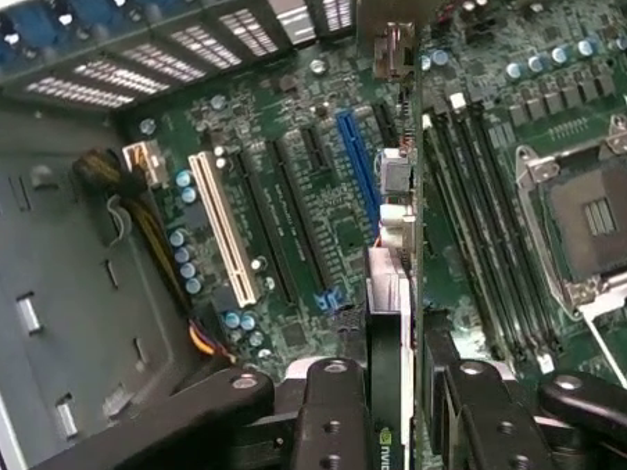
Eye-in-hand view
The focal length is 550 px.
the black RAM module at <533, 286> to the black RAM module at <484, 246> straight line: 0.034 m
